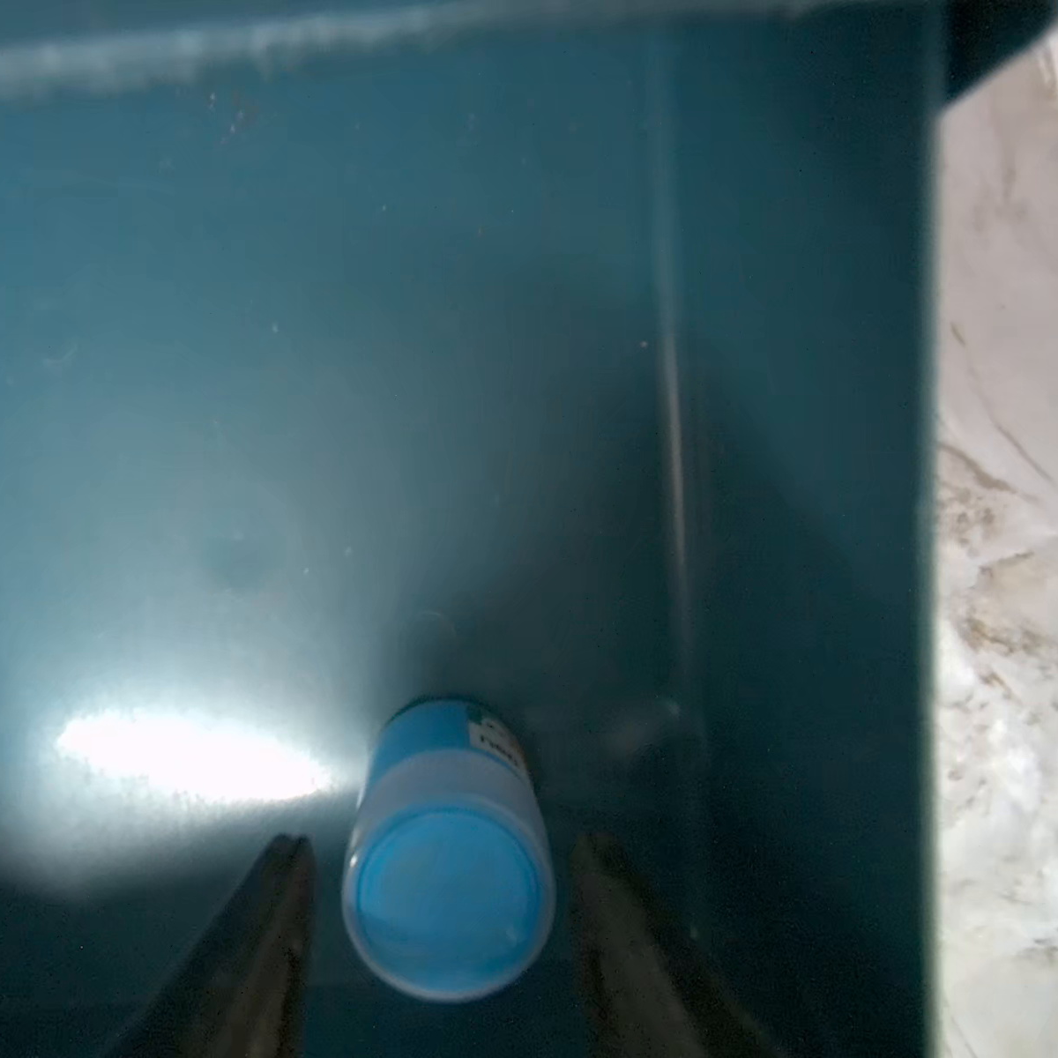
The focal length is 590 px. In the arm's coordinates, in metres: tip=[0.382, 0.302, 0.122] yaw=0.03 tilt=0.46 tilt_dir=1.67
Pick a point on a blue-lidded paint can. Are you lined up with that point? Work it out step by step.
Blue-lidded paint can: at (448, 894)
Spot straight below the gripper: (448, 863)
Offset right in the image ≈ 0.000 m
Offset up in the image ≈ -0.001 m
Image right, in the arm's axes = (cos(yaw), sin(yaw)) = (cos(0.03), sin(0.03)) = (1.000, 0.030)
Image up, in the arm's axes = (-sin(yaw), cos(yaw)) = (-0.030, 1.000)
Move = offset right * image right + offset up * image up = 0.000 * (1.000, 0.030) + (-0.001) * (-0.030, 1.000) = (0.000, -0.001) m
Goal = tip + move = (0.382, 0.302) + (0.000, -0.001) = (0.382, 0.301) m
Length of the move = sqrt(0.000^2 + (-0.001)^2) = 0.001 m
Lined up (within 0.02 m)? 0.001 < 0.02, so yes
